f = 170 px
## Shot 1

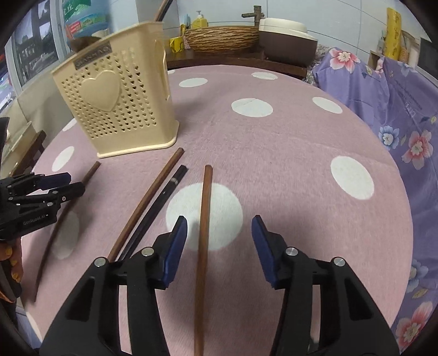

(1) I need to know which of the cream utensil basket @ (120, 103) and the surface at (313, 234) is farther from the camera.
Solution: the cream utensil basket @ (120, 103)
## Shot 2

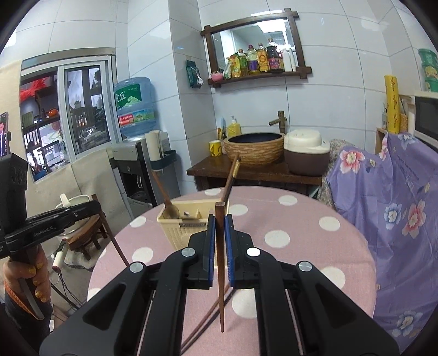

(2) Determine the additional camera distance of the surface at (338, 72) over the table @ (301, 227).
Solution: 31.2 centimeters
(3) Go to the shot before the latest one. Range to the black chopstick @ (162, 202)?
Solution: 15.2 centimeters
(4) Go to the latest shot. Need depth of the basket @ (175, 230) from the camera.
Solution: 31.5 centimeters
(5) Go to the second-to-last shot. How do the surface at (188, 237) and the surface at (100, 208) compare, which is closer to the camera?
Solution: the surface at (188, 237)
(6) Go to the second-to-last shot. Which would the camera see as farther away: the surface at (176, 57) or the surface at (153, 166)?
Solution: the surface at (176, 57)
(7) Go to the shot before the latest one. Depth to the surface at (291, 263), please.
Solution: 6.8 centimeters
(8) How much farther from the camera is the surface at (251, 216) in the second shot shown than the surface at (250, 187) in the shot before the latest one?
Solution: 36.3 centimeters
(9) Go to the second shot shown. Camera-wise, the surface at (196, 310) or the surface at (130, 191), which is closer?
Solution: the surface at (196, 310)
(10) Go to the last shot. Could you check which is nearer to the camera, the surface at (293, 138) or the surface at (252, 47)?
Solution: the surface at (293, 138)
